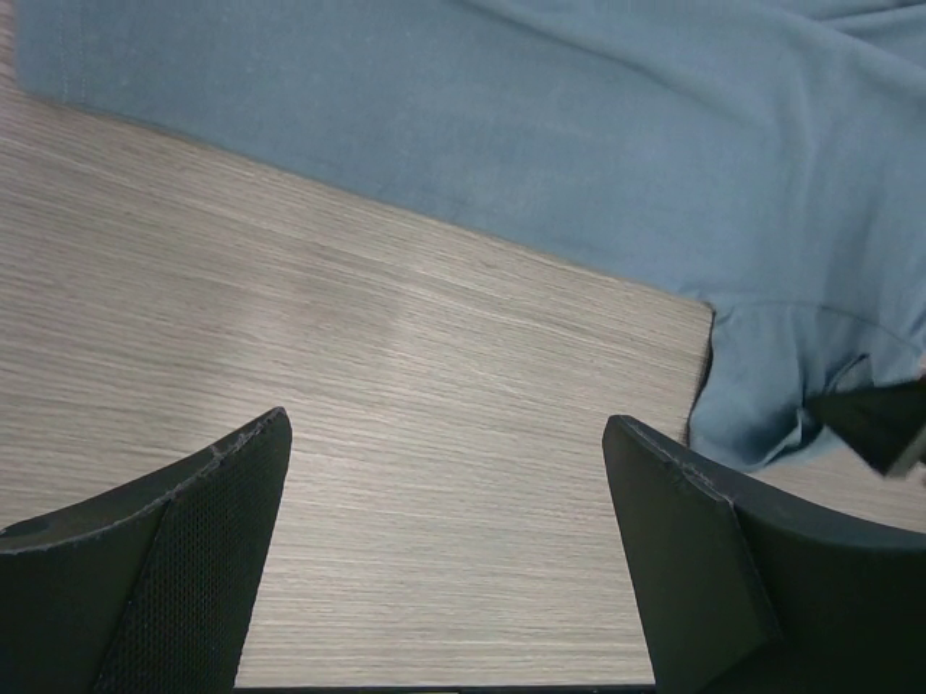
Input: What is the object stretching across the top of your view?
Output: A blue-grey cloth
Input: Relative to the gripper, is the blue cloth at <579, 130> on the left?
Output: no
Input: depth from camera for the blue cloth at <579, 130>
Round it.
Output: 31 centimetres
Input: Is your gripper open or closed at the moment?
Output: It's open
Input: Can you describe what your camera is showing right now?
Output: A blue-grey cloth lies on a wood-grain surface, with my two dark gripper fingers at the bottom and part of a dark object at the right edge.
